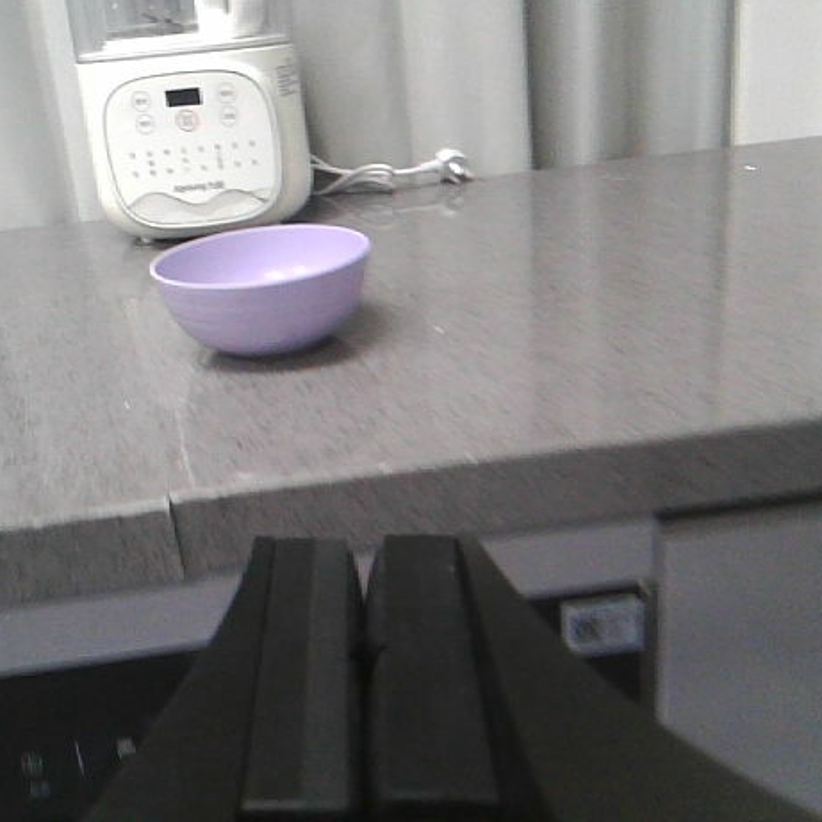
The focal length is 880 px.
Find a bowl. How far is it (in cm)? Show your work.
Position in the image: (254, 291)
Endpoints: (164, 300), (362, 281)
Apparent span = √((362 − 164)² + (300 − 281)²) = 199 px
Actual span ≈ 11.5 cm
Depth = focal length × actual span / apparent span = 880 × 11.5 / 199 = 50.9 cm
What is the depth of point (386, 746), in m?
0.078
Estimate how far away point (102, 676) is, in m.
0.436
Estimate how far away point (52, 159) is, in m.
0.963
